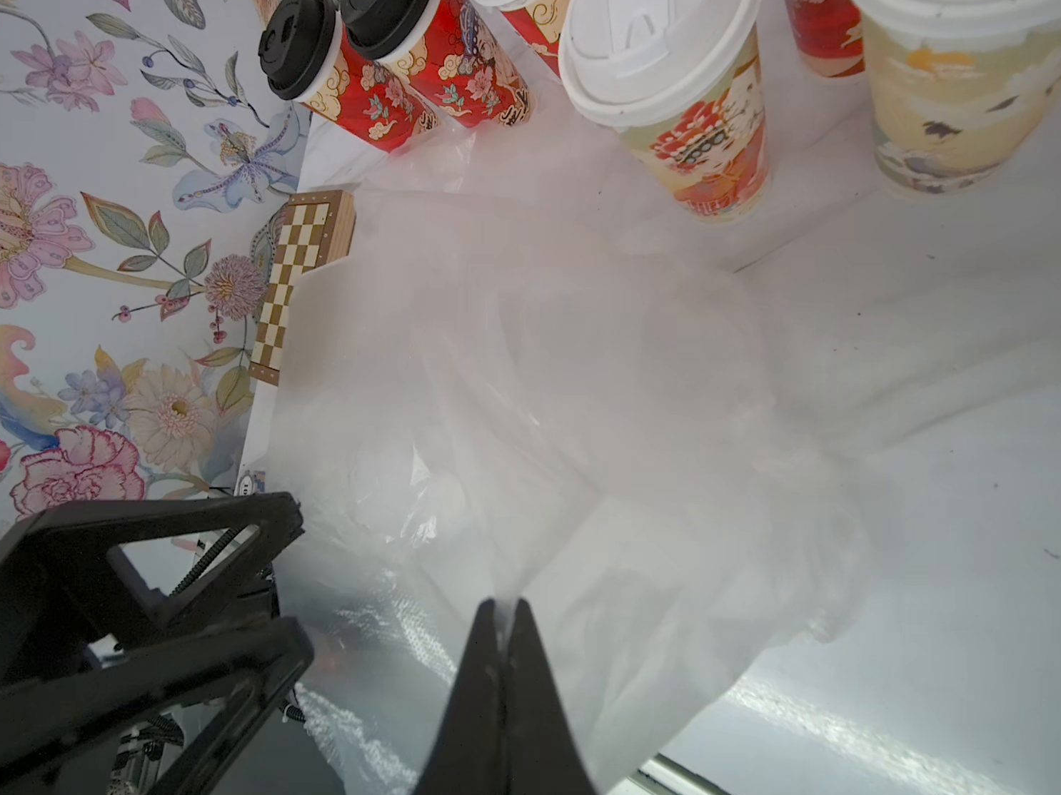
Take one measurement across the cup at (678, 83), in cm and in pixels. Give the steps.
Real size ≈ 9.3 cm
Edges: (566, 88), (760, 81)
Apparent size = √((760 − 566)² + (88 − 81)²) = 194 px
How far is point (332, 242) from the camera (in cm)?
58.8
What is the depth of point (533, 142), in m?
0.455
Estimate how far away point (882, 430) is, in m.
0.273
